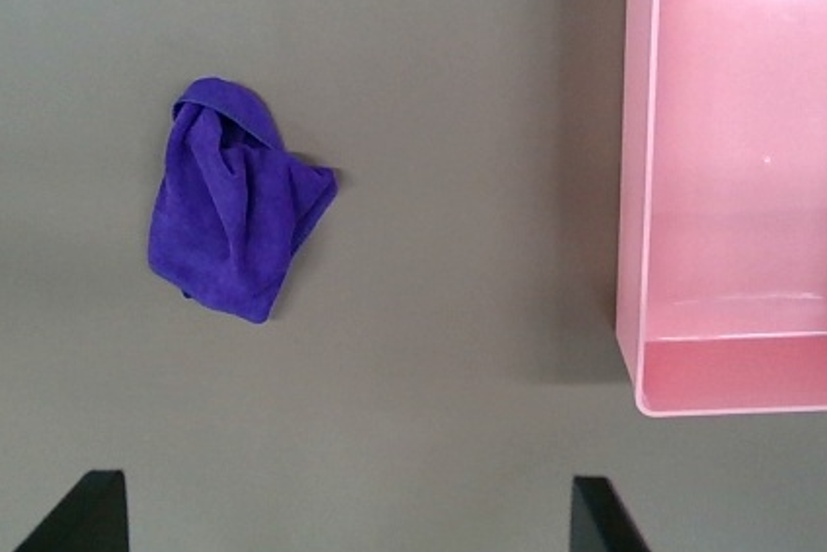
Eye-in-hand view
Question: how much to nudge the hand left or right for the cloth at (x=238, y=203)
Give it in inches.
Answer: left 4.3 in

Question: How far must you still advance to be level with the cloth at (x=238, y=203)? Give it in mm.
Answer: ~395 mm

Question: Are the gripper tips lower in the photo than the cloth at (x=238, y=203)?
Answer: yes

